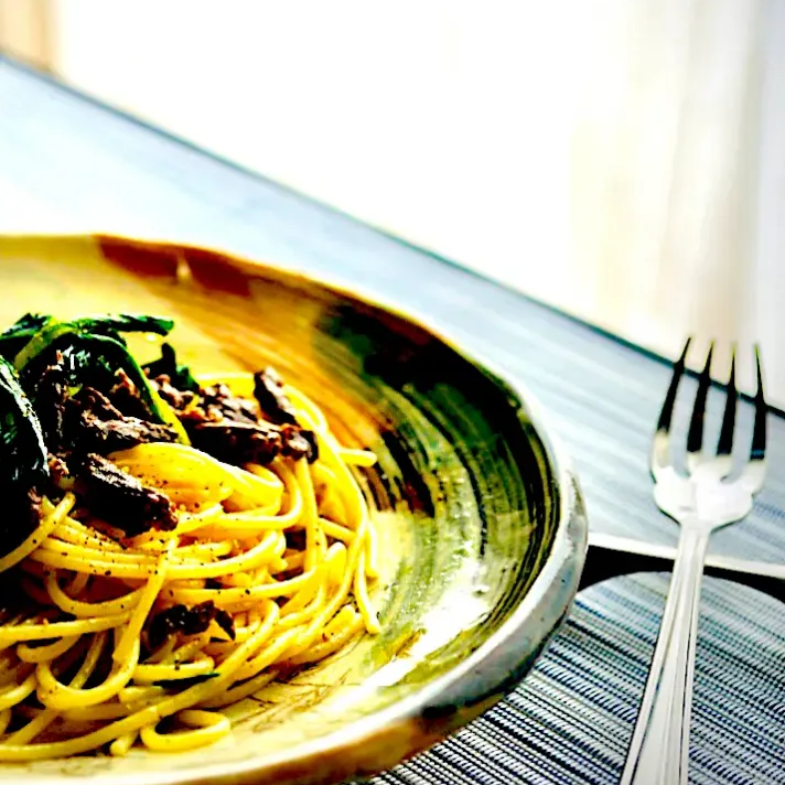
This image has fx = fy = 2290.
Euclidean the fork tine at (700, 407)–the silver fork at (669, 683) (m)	0.118
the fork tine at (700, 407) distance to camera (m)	0.669
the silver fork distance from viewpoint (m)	0.573
